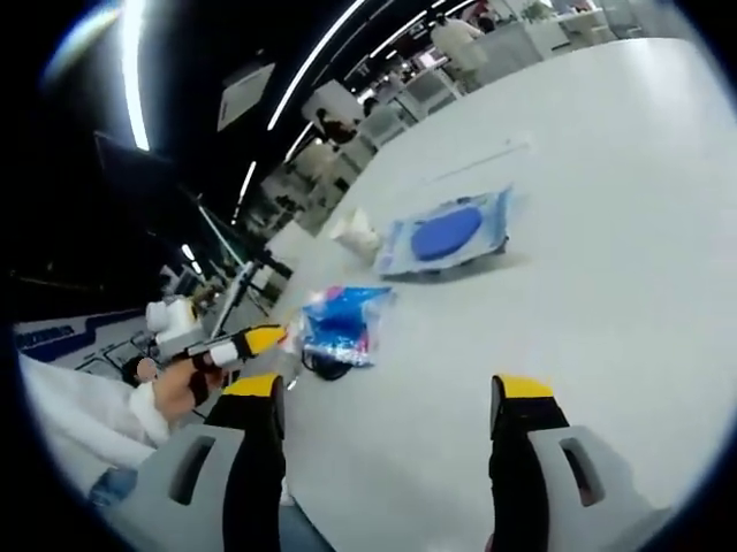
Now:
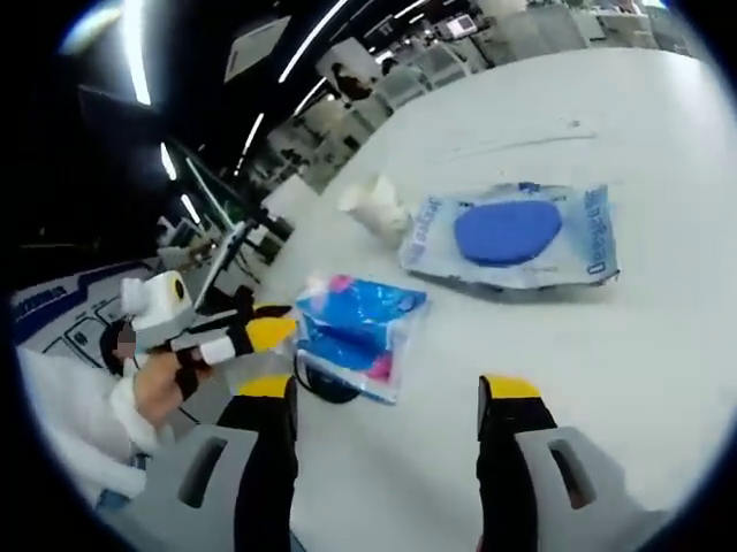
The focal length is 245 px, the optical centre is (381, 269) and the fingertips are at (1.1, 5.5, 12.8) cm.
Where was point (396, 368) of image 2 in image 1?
[373, 340]
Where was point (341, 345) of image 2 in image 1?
[336, 332]
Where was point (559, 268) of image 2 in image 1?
[473, 249]
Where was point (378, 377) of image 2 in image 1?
[361, 349]
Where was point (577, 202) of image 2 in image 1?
[492, 203]
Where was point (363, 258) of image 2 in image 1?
[349, 275]
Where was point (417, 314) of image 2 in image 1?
[386, 301]
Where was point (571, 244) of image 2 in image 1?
[484, 231]
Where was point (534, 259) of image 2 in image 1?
[461, 247]
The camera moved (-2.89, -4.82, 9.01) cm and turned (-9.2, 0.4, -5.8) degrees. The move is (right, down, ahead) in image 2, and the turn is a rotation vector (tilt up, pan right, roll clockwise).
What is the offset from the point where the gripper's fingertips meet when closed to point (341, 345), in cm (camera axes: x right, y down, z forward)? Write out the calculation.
Match in image 1: (336, 332)
Lens distortion: small
Corrected for the turn = (336, 332) rotated by (9.2, -0.4, 5.8) degrees = (331, 287)
Shift in y = 287 - 345 = -58 px
Pixels from centre = 287 - 269 = 18 px
Depth = (focal length · move down - pixels from centre · move ahead) / shift = (245 · (-4.82) - 18 · 9.01) / (-58) = (-1180.9 - 162.18) / (-58) = -1343.08 / (-58) = 23.2 cm
Right of the camera ≈ -4.0 cm
Down from the camera ≈ 7.5 cm
Offset = (right, down, depth) - fingertips = (-4.0, 7.5, 23.2) - (1.1, 5.5, 12.8) = (-5.1, 2.0, 10.4) cm
Is that point where the fingertips would close? no
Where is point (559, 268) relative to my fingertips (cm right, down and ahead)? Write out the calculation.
Match in image 1: (473, 249)
Lens distortion: too large to triangulate
Depth ≈ 14.0 cm
Right of the camera ≈ 12.6 cm
Down from the camera ≈ -0.1 cm
Offset = (right, down, depth) - fingertips = (12.6, -0.1, 14.0) - (1.1, 5.5, 12.8) = (11.5, -5.6, 1.2) cm
Is that point where the fingertips would close? no
